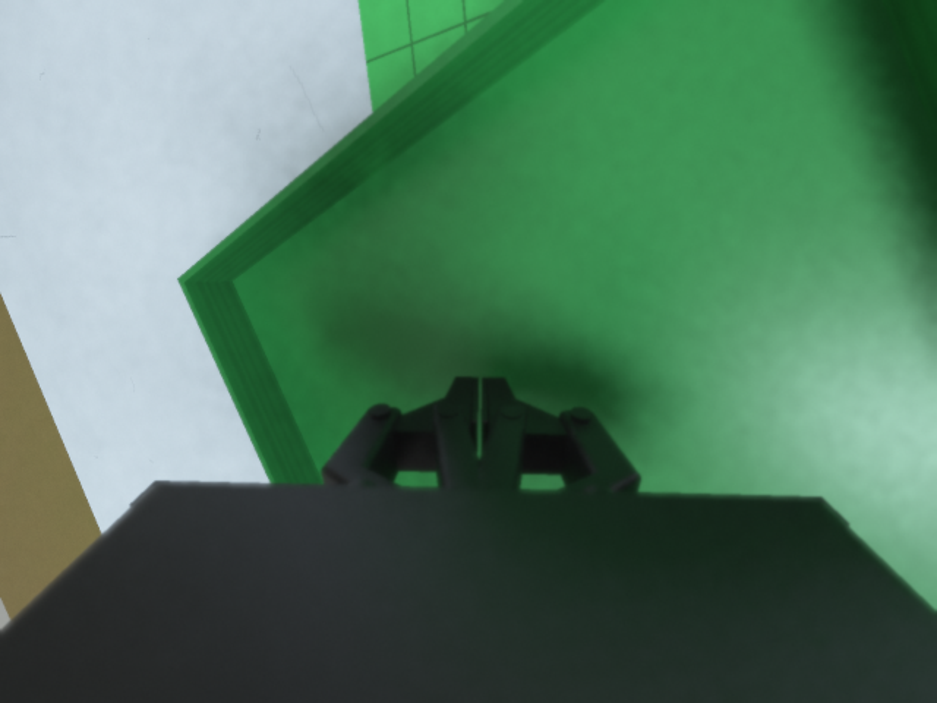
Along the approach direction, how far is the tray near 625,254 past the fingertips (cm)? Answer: 0.7 cm
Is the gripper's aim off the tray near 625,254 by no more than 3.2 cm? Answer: no
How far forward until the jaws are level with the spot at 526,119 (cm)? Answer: 2.4 cm
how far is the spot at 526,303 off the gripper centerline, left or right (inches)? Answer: 0.5 in to the right
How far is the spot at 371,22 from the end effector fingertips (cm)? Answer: 11.3 cm
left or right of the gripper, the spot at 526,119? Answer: right
